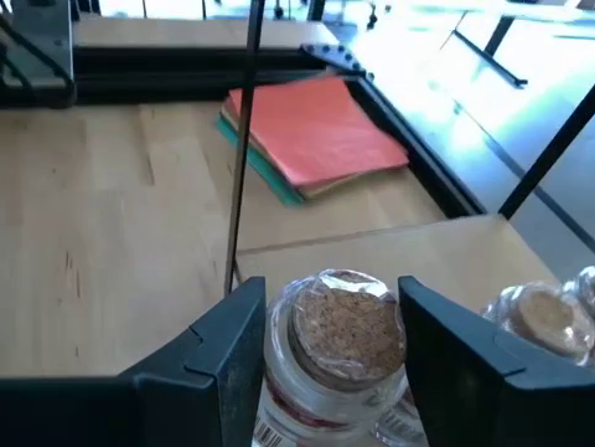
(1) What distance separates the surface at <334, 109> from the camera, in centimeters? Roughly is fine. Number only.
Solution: 40
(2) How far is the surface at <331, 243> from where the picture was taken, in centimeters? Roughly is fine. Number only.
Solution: 24
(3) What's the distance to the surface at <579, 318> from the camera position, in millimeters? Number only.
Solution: 158
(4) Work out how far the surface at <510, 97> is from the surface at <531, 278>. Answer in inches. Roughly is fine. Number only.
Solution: 103
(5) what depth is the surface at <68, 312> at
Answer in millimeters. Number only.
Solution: 228
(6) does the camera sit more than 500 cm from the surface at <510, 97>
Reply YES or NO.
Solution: NO
